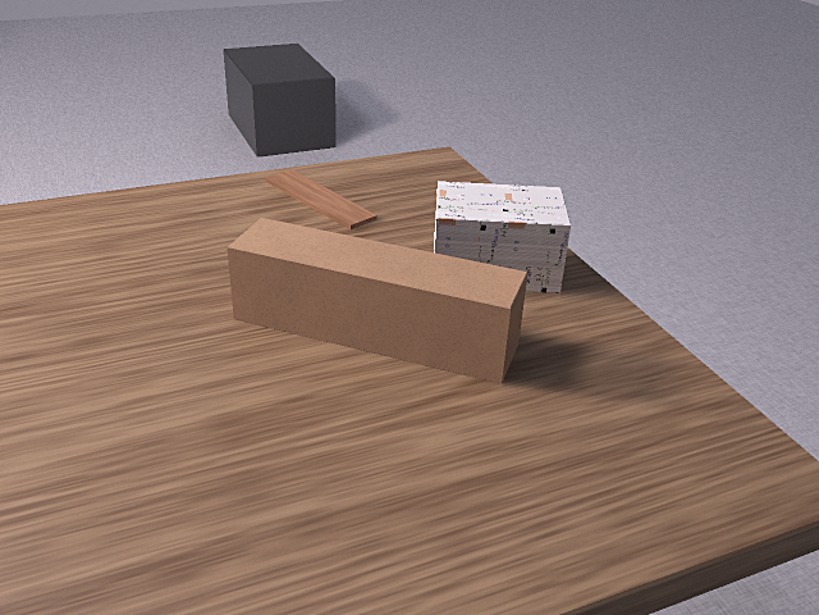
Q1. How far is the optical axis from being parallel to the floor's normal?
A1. about 57 deg

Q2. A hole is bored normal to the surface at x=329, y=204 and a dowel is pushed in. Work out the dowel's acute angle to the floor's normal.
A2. about 1 deg

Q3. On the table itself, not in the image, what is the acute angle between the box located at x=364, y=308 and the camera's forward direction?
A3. about 72 deg

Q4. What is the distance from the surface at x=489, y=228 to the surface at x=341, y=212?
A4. about 19.1 cm

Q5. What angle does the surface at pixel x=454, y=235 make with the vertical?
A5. about 0 deg

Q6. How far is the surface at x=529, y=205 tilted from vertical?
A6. about 90 deg

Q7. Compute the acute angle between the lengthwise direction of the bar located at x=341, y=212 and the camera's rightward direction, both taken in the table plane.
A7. about 47 deg

